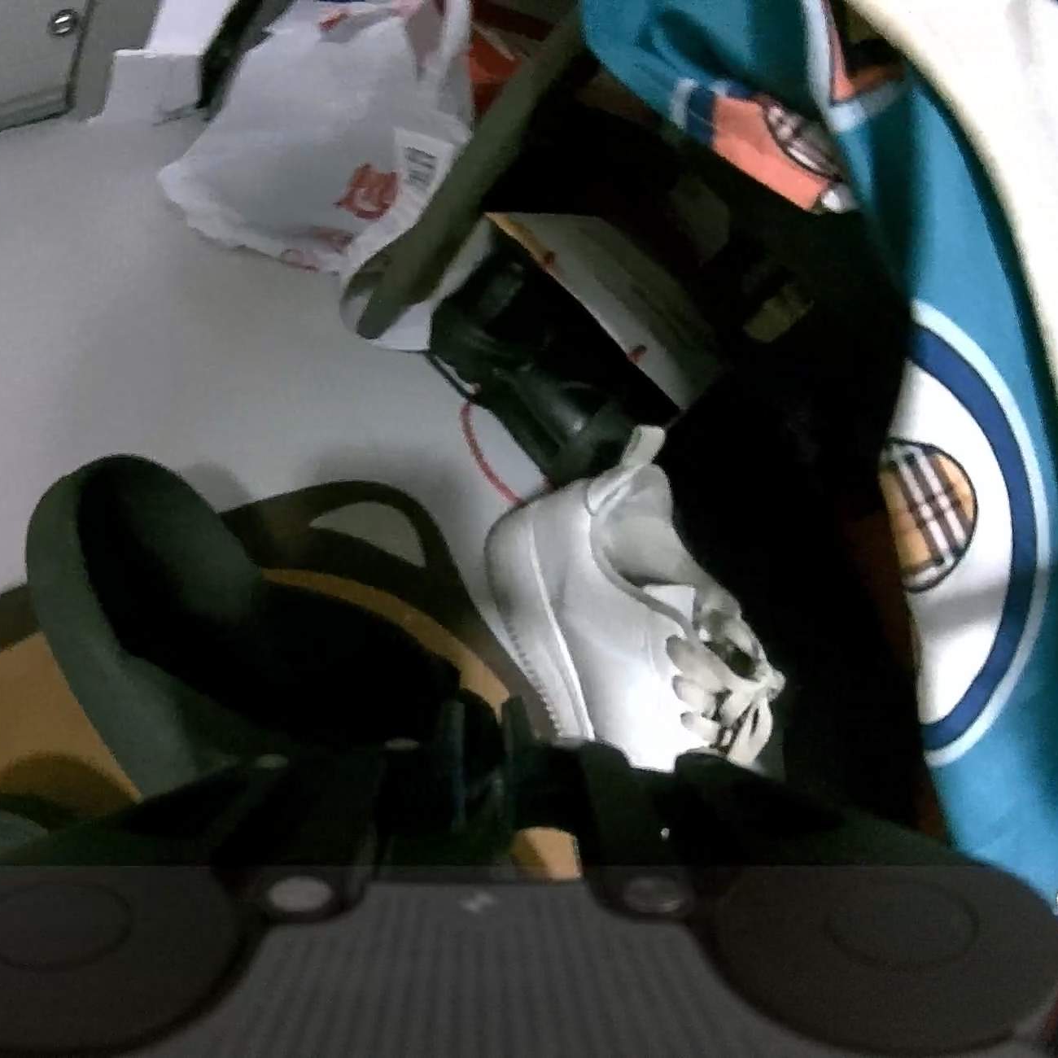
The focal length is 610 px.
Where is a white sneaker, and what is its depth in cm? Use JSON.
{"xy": [614, 603], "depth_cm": 26.8}
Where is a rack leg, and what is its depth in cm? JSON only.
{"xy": [459, 188], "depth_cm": 30.8}
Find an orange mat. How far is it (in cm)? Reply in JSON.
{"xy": [3, 725], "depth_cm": 18.2}
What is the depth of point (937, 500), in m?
0.136
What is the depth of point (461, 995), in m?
0.043
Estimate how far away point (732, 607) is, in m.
0.282
